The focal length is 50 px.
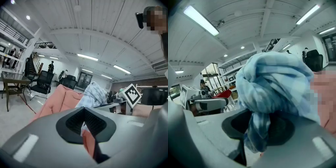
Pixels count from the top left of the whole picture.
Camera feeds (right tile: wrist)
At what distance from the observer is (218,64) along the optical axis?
20.242 feet

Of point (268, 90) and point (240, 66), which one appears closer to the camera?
point (268, 90)

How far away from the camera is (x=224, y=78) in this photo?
98.62 inches

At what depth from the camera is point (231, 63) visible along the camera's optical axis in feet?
7.824

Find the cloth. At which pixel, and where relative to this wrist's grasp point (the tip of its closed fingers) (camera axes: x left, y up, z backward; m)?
[273, 83], offset (-0.029, 0.054, 0.026)

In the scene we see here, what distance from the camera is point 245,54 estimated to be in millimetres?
1972

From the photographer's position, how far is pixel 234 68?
212.7 centimetres

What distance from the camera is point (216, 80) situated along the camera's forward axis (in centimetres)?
584.3

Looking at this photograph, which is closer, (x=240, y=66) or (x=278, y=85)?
(x=278, y=85)

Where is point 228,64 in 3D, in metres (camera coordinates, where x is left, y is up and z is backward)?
(1.215, 1.000, -2.405)

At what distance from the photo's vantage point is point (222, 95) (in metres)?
1.757

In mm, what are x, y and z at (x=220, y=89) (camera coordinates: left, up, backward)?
(1364, -218, -2010)

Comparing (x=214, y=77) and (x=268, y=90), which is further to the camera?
(x=214, y=77)

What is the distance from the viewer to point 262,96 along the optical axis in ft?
0.247

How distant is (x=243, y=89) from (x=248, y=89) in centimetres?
1.0

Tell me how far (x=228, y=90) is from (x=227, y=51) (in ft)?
7.126

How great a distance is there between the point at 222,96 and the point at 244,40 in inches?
113.75

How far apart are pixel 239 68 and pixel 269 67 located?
2283 mm
